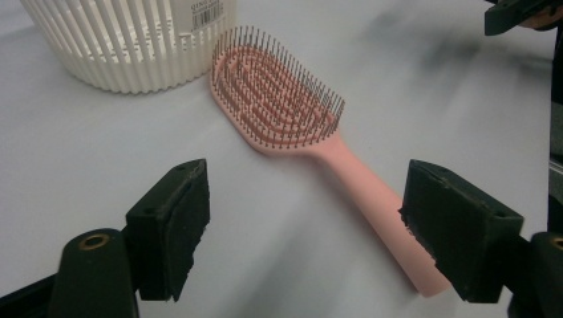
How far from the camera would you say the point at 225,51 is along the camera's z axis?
249 millimetres

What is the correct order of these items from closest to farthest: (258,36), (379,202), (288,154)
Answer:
(379,202)
(288,154)
(258,36)

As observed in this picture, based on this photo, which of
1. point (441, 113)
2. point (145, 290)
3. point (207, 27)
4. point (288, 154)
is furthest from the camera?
point (441, 113)

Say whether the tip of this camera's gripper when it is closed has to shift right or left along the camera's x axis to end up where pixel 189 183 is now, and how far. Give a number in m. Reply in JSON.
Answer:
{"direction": "left", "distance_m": 0.036}

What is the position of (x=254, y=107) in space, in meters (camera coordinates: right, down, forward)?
(-0.020, -0.038, 0.214)

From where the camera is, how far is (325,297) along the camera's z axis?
6.08 inches

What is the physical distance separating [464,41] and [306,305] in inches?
14.38

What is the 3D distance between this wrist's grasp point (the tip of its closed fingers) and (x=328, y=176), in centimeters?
9.1

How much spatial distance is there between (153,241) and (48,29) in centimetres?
19.9

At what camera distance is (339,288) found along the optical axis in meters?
0.158

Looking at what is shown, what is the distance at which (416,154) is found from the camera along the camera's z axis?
0.226m

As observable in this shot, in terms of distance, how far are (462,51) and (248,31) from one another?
250mm

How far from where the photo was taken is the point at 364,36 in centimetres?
32.7

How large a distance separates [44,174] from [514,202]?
319 mm

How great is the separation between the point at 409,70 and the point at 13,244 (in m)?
0.338

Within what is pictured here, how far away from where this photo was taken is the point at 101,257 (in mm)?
59

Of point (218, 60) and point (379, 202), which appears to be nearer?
point (379, 202)

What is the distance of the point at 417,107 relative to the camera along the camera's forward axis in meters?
0.262

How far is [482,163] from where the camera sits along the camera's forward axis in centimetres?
23.1

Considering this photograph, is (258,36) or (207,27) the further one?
(258,36)

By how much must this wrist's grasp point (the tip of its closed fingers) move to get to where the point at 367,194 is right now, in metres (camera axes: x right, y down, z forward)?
(0.041, 0.013, 0.056)

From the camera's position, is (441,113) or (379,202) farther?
(441,113)

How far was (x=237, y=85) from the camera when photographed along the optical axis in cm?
22.5

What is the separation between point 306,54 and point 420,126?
129 millimetres

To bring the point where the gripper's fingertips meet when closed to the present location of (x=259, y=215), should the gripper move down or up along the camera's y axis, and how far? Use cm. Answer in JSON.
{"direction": "down", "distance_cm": 2.7}

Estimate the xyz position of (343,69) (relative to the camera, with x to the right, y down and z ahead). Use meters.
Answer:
(0.060, -0.088, 0.283)

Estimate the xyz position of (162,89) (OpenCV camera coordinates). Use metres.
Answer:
(-0.095, -0.056, 0.228)
